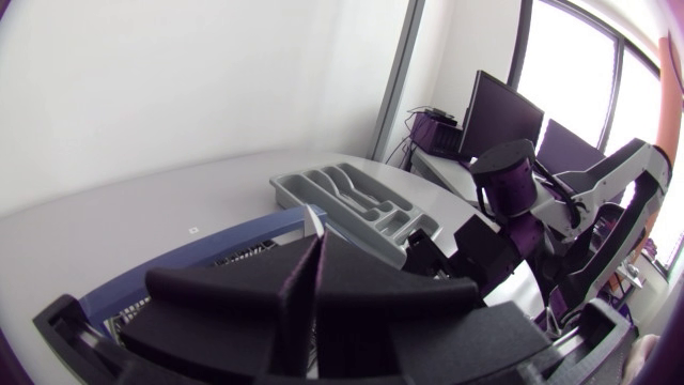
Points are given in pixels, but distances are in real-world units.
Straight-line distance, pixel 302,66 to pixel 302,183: 0.457 m.
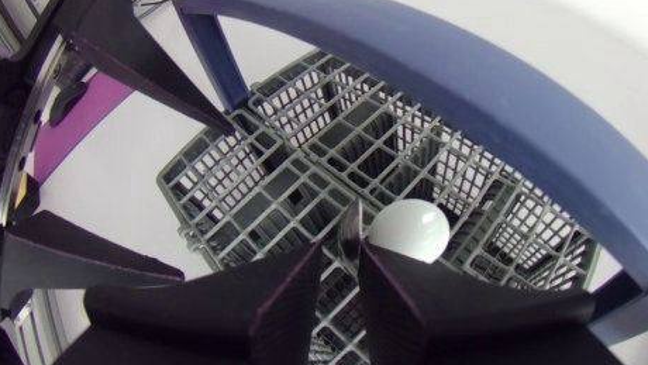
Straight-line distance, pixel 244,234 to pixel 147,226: 0.242 m.
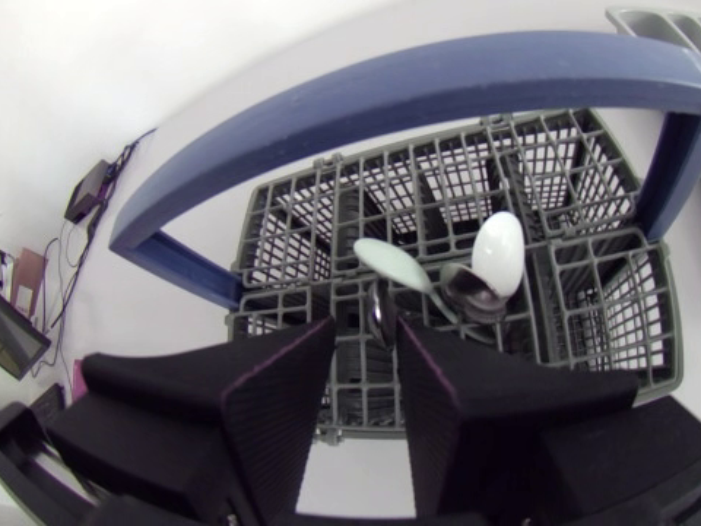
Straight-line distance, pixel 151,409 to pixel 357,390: 0.106 m.
